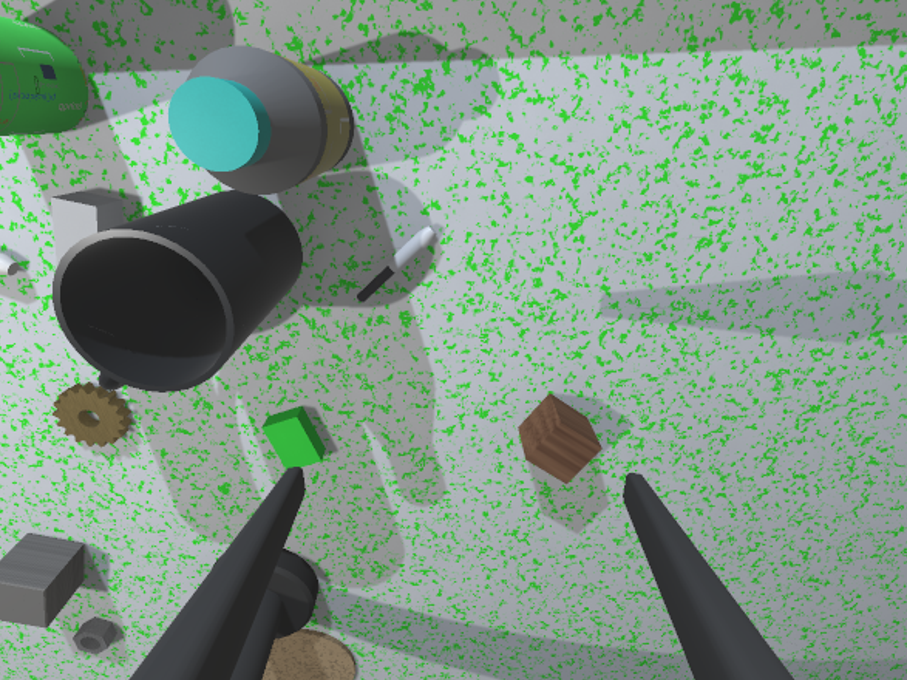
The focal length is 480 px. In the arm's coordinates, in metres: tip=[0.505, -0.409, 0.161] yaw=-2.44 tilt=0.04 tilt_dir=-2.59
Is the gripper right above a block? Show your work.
Block: at (294, 438)
Where the gripper would land: (452, 301)
Offset right in the image: about -0.110 m
Offset up in the image: about -0.094 m
Image right, in the arm's axes = (cos(yaw), sin(yaw)) = (cos(-2.44), sin(-2.44)) = (-0.764, -0.645)
Image up, in the arm's axes = (-sin(yaw), cos(yaw)) = (0.645, -0.764)
Move = offset right * image right + offset up * image up = -0.110 * (-0.764, -0.645) + (-0.094) * (0.645, -0.764) = (0.023, 0.143) m
New position = tip + move = (0.505, -0.409) + (0.023, 0.143) = (0.528, -0.266) m
Distance to move = sqrt(0.023^2 + 0.143^2) = 0.145 m
Lined up (within 0.02 m)? 0.145 >= 0.02, so no
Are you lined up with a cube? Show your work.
Cube: at (558, 439)
Where the gripper would land: (452, 301)
Offset right in the image: about 0.067 m
Offset up in the image: about -0.082 m
Image right, in the arm's axes = (cos(yaw), sin(yaw)) = (cos(-2.44), sin(-2.44)) = (-0.764, -0.645)
Image up, in the arm's axes = (-sin(yaw), cos(yaw)) = (0.645, -0.764)
Move = offset right * image right + offset up * image up = 0.067 * (-0.764, -0.645) + (-0.082) * (0.645, -0.764) = (-0.104, 0.019) m
New position = tip + move = (0.505, -0.409) + (-0.104, 0.019) = (0.401, -0.390) m
Distance to move = sqrt((-0.104)^2 + 0.019^2) = 0.106 m
Lined up (within 0.02 m)? 0.106 >= 0.02, so no
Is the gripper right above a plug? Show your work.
Plug: at (399, 260)
Where the gripper would land: (452, 301)
Offset right in the image: about -0.032 m
Offset up in the image: about 0.030 m
Image right, in the arm's axes = (cos(yaw), sin(yaw)) = (cos(-2.44), sin(-2.44)) = (-0.764, -0.645)
Image up, in the arm's axes = (-sin(yaw), cos(yaw)) = (0.645, -0.764)
Move = offset right * image right + offset up * image up = -0.032 * (-0.764, -0.645) + 0.030 * (0.645, -0.764) = (0.044, -0.002) m
New position = tip + move = (0.505, -0.409) + (0.044, -0.002) = (0.549, -0.411) m
Distance to move = sqrt(0.044^2 + (-0.002)^2) = 0.044 m
Lined up (within 0.02 m)? 0.044 >= 0.02, so no
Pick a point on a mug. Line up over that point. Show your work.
Mug: at (166, 299)
Where the gripper would land: (452, 301)
Offset right in the image: about -0.158 m
Offset up in the image: about 0.019 m
Image right, in the arm's axes = (cos(yaw), sin(yaw)) = (cos(-2.44), sin(-2.44)) = (-0.764, -0.645)
Image up, in the arm's axes = (-sin(yaw), cos(yaw)) = (0.645, -0.764)
Move = offset right * image right + offset up * image up = -0.158 * (-0.764, -0.645) + 0.019 * (0.645, -0.764) = (0.133, 0.087) m
New position = tip + move = (0.505, -0.409) + (0.133, 0.087) = (0.638, -0.322) m
Distance to move = sqrt(0.133^2 + 0.087^2) = 0.159 m
Lined up to begin with (within 0.02 m)? 0.159 >= 0.02, so no
